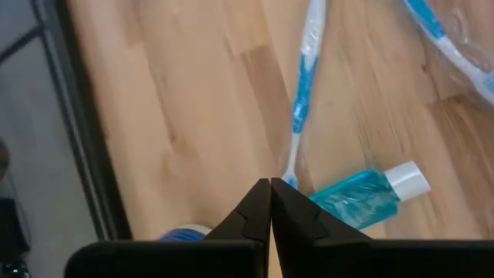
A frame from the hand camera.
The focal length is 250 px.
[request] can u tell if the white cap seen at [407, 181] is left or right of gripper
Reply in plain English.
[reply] I'd say right.
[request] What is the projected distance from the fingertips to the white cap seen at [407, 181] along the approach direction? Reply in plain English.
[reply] 50 millimeters from the fingertips.
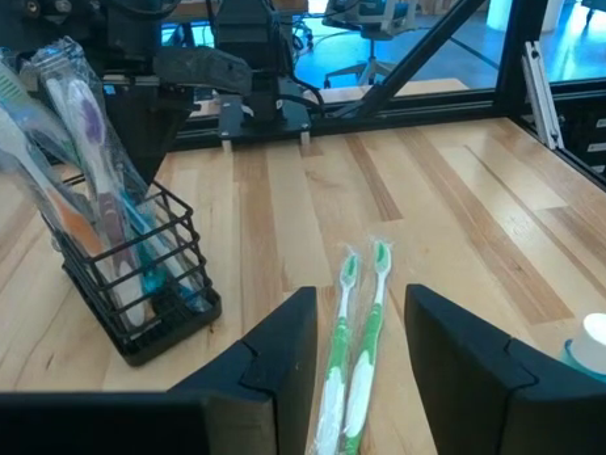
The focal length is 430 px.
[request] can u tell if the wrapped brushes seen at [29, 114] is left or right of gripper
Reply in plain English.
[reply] I'd say left.
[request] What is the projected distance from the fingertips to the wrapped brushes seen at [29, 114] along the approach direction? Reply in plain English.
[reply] 132 millimeters from the fingertips.
